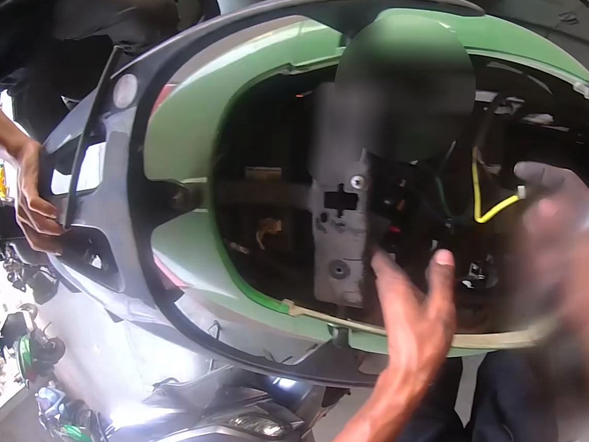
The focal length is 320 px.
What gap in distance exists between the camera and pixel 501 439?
324 millimetres

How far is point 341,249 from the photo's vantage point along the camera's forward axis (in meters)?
0.29

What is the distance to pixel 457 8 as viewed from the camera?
200 mm

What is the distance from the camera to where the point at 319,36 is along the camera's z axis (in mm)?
270

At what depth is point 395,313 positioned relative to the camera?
0.25m

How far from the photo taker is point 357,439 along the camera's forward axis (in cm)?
24.2

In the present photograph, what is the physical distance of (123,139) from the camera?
247 mm

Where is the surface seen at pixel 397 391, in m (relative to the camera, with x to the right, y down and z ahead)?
(0.087, 0.152, 0.239)

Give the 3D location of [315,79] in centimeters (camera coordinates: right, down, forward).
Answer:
(1.4, -13.6, 28.1)

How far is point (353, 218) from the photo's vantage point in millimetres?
284

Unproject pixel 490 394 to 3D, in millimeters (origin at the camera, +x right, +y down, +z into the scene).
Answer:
(363, 334, 448)

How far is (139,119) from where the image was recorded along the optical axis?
0.24 meters
